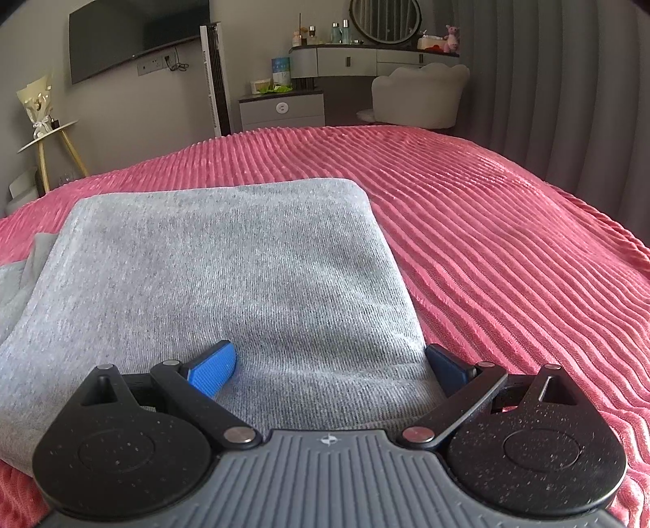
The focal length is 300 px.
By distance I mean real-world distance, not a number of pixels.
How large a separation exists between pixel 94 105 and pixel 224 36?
3.333ft

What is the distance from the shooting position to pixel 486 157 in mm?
414

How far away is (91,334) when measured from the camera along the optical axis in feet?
0.476

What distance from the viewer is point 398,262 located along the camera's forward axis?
227mm

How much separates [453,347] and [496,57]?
1.649 metres

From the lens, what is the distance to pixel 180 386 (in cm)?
7.6

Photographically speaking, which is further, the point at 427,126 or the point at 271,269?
the point at 427,126

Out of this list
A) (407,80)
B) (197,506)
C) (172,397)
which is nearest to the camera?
(197,506)

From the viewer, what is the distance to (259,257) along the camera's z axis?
0.193m

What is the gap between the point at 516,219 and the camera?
0.264 meters

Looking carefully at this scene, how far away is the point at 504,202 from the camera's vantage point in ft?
0.944

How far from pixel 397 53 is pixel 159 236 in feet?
5.486

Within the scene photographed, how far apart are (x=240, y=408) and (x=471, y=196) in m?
0.308

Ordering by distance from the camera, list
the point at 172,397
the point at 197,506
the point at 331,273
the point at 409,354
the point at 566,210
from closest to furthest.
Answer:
the point at 197,506 → the point at 172,397 → the point at 409,354 → the point at 331,273 → the point at 566,210

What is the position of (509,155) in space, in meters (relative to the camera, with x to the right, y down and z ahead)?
(0.851, -0.599, 1.161)

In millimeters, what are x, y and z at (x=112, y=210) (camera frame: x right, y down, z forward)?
(-189, -63, 214)

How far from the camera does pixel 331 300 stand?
163 mm

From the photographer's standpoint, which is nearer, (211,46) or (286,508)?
(286,508)

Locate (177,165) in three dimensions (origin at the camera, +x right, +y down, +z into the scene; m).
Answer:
(-0.272, -0.213, 0.474)

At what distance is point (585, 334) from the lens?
5.91 inches

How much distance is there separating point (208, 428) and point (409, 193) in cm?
30.2

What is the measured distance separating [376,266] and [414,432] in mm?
136

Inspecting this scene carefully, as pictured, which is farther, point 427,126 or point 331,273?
point 427,126
